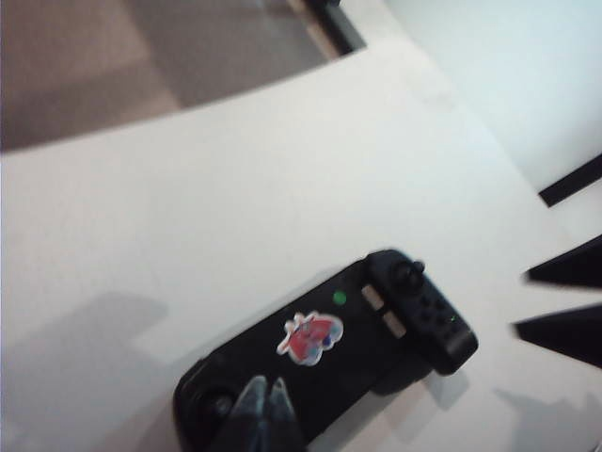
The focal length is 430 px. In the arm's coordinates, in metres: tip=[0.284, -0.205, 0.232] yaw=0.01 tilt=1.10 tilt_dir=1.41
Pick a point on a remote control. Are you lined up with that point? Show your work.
Remote control: at (329, 362)
Going straight down, the gripper lands: below the picture
Gap right in the picture ≈ 0.085 m
Gap up in the picture ≈ 0.060 m
Picture right, in the arm's axes = (cos(yaw), sin(yaw)) = (cos(0.01), sin(0.01)) = (1.000, 0.010)
Picture up, in the arm's axes = (-sin(yaw), cos(yaw)) = (-0.010, 1.000)
Move = gap right * picture right + gap up * picture up = 0.085 * (1.000, 0.010) + 0.060 * (-0.010, 1.000) = (0.084, 0.061) m
New position = tip + move = (0.284, -0.205) + (0.084, 0.061) = (0.368, -0.144) m
Length of the move = sqrt(0.084^2 + 0.061^2) = 0.104 m
Lined up (within 0.02 m)? 0.104 >= 0.02, so no
